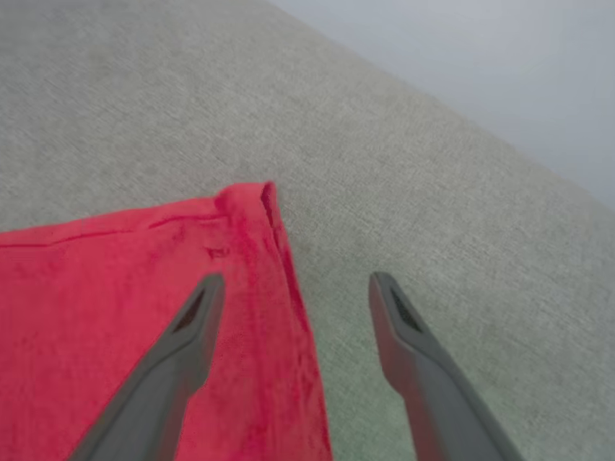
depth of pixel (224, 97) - 0.208 m
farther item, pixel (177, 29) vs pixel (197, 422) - pixel (177, 29)
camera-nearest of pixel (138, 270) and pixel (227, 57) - pixel (138, 270)
